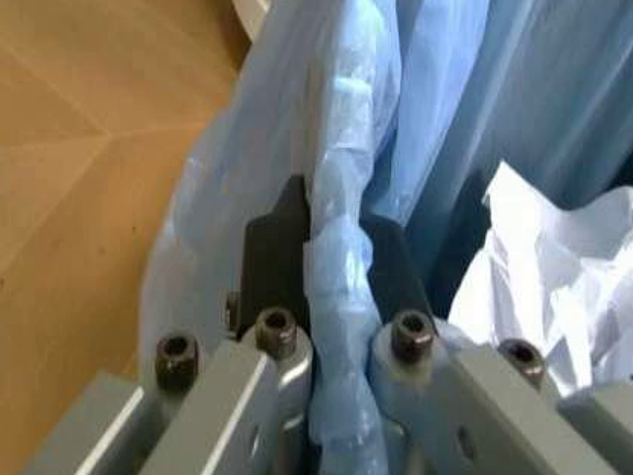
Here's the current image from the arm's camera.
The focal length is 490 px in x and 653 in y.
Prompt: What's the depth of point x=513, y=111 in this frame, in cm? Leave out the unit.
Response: 17.9

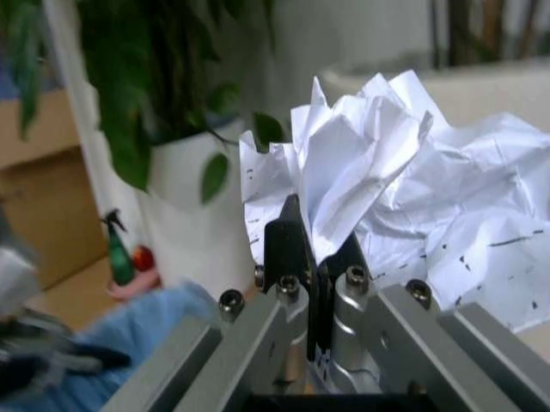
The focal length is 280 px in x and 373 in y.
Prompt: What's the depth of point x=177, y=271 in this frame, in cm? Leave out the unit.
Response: 80.4

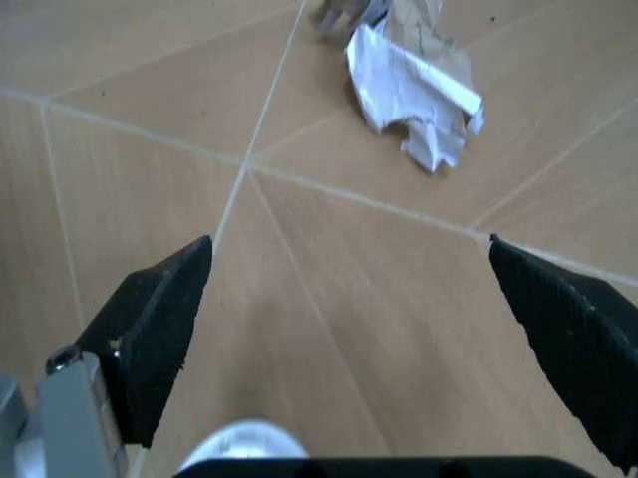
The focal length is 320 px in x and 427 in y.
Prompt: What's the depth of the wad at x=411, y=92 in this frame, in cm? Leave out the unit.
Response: 29.4

